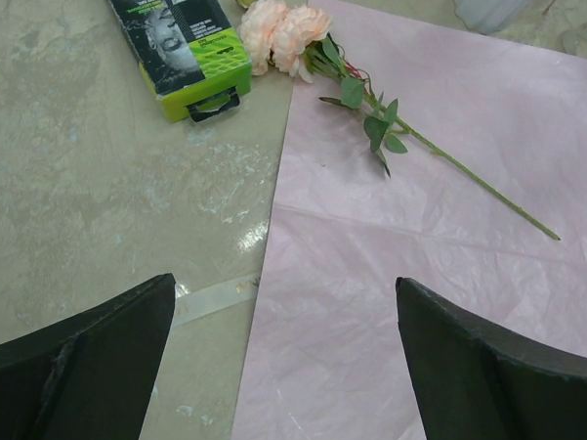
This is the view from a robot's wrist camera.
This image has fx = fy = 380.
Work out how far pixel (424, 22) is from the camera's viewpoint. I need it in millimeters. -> 474 millimeters
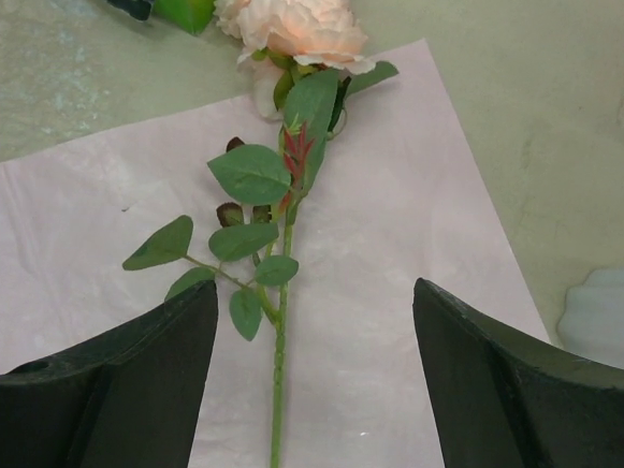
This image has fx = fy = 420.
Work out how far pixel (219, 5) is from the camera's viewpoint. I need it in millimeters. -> 248 millimeters
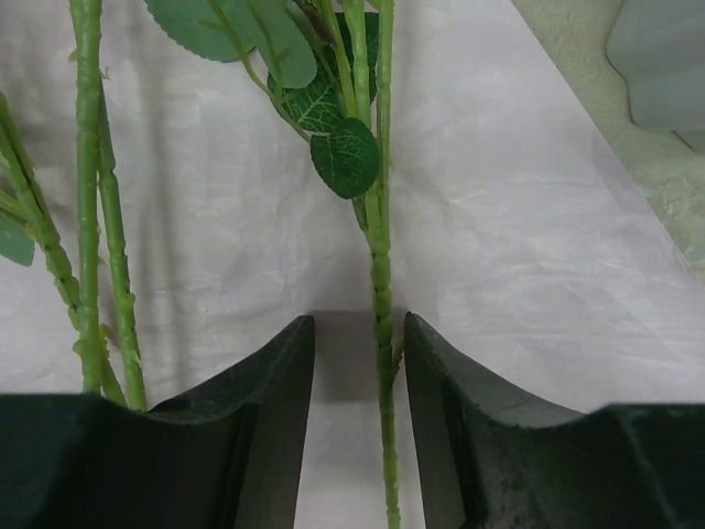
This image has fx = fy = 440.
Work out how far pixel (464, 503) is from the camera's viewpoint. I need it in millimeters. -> 67 millimeters
